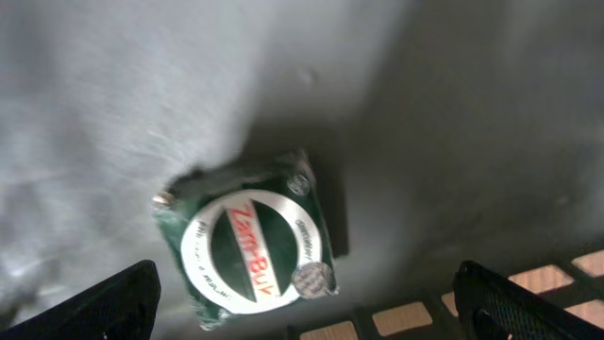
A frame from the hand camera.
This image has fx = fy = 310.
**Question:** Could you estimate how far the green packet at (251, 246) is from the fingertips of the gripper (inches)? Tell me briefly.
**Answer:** 1.2 inches, roughly.

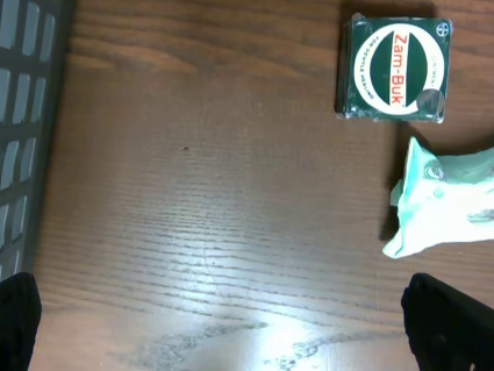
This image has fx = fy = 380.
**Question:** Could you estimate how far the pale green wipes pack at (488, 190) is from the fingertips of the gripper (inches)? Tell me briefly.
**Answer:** 8.2 inches, roughly.

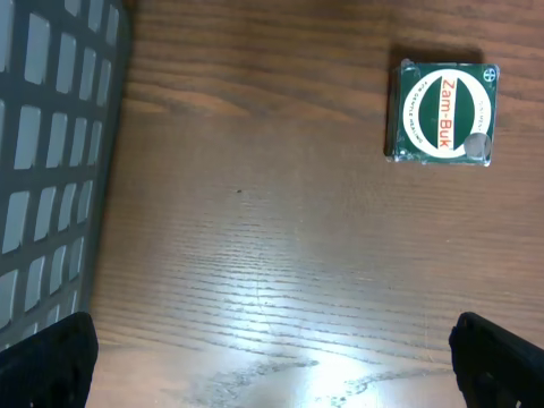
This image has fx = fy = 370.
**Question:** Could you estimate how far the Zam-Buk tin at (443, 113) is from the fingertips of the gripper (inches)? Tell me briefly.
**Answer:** 7.9 inches, roughly.

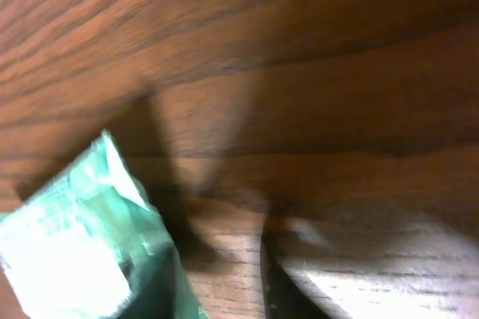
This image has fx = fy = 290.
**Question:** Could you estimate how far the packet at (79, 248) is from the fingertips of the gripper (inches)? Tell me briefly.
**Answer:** 2.1 inches, roughly.

